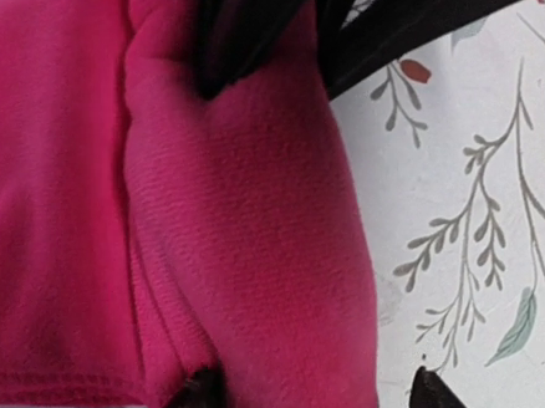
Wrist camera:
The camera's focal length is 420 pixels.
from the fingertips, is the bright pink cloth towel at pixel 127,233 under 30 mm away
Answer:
no
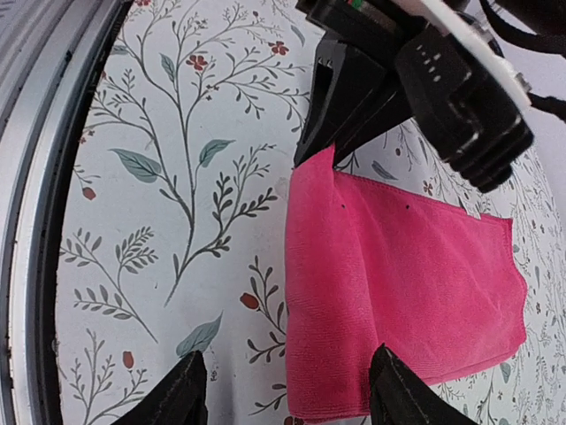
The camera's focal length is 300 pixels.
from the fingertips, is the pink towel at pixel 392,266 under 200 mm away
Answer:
yes
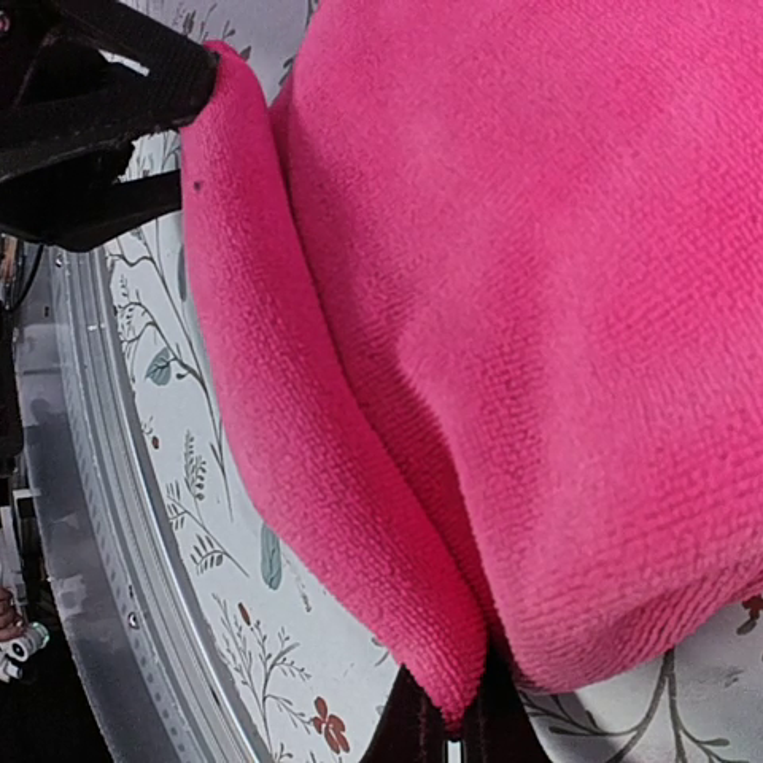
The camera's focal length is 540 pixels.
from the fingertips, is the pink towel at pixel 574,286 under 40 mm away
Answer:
no
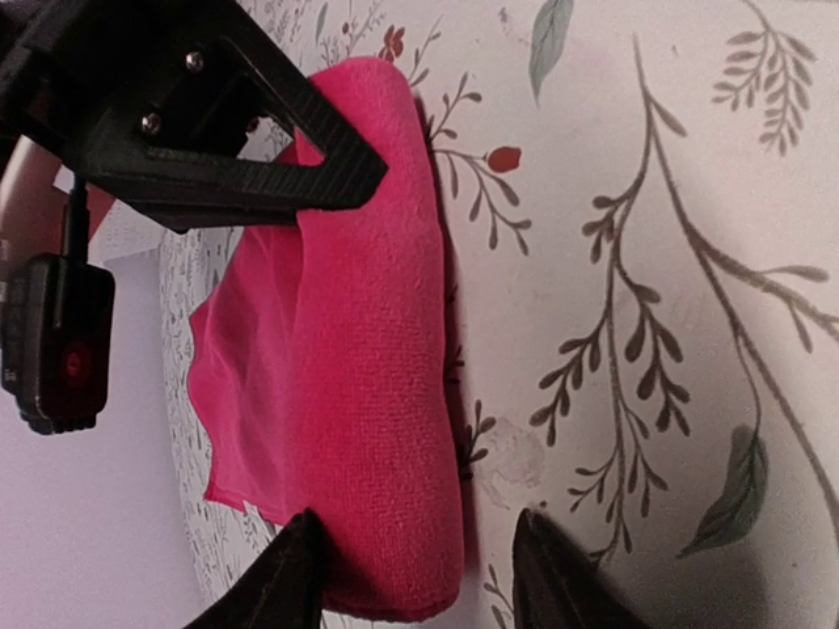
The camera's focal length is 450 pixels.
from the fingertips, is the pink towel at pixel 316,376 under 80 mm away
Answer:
yes
